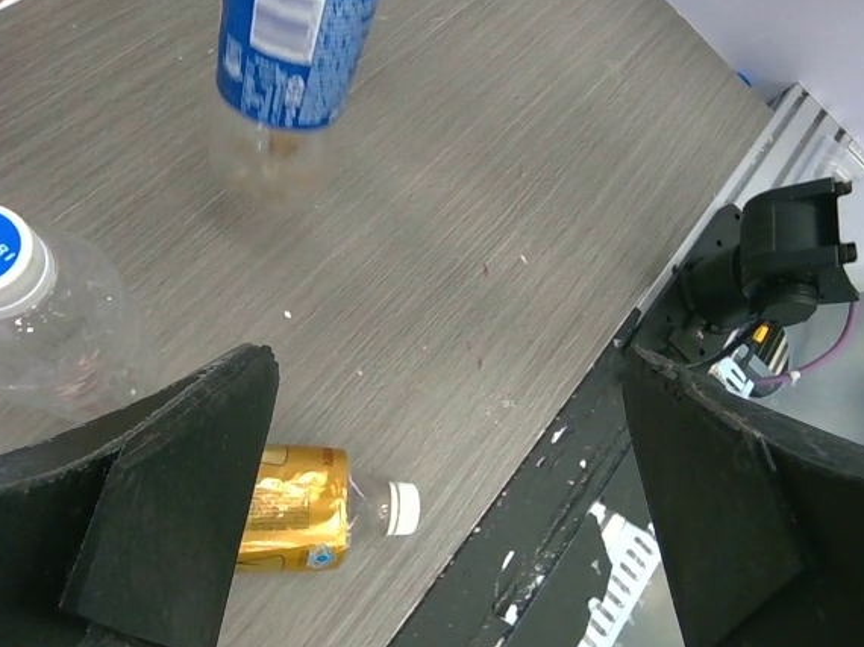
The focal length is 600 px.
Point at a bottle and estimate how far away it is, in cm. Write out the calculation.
Position in the image: (306, 509)
Edge pixels: (328, 449), (328, 568)
Size in the image = 568 - 449 = 119 px
Actual size ≈ 6.3 cm
Distance from the camera = focal length * actual size / size in the image = 600 * 6.3 / 119 = 31.8 cm
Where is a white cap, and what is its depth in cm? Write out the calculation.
Position in the image: (405, 497)
Edge pixels: (402, 534), (405, 483)
Size in the image = sqrt((405 - 402)^2 + (534 - 483)^2) = 51 px
Actual size ≈ 2.9 cm
Distance from the camera = focal length * actual size / size in the image = 600 * 2.9 / 51 = 34.1 cm
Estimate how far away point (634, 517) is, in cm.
44.1
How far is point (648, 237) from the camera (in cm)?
52.3
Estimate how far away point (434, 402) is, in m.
0.416
